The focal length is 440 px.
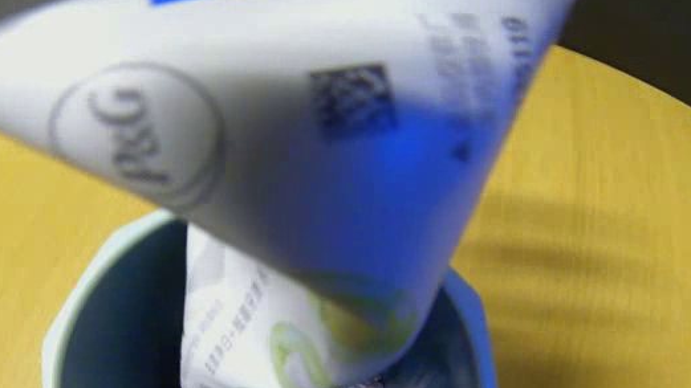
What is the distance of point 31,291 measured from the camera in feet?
0.69

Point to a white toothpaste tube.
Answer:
(289, 127)

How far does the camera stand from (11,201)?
0.833ft

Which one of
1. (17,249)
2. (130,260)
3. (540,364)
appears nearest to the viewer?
(130,260)

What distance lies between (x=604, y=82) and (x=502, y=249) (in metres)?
0.26

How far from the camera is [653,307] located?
0.21m

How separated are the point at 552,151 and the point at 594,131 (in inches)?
2.38

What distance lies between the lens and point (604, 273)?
0.730 ft

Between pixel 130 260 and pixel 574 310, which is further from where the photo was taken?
pixel 574 310

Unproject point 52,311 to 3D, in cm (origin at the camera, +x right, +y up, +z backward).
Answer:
(-17.5, -6.9, -20.1)

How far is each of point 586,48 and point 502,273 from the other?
11.80 inches

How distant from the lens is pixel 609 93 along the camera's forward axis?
334 millimetres

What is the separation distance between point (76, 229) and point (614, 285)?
13.39 inches

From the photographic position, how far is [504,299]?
21.2 cm

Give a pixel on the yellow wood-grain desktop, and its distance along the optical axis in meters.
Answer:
(634, 380), 0.182 meters

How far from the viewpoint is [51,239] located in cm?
23.3

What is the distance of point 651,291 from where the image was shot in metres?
0.21

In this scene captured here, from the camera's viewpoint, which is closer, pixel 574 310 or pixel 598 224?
pixel 574 310

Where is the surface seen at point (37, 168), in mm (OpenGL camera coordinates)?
(-234, 41, -272)
